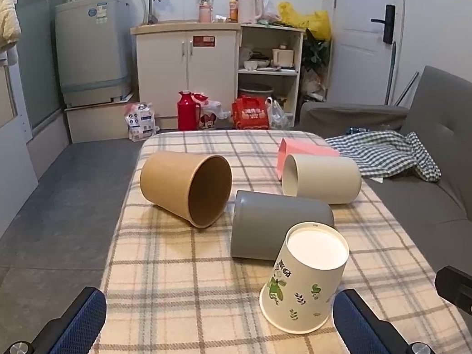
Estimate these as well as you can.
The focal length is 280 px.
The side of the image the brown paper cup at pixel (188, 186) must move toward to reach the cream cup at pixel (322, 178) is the right.
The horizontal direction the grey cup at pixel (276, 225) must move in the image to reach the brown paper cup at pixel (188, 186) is left.
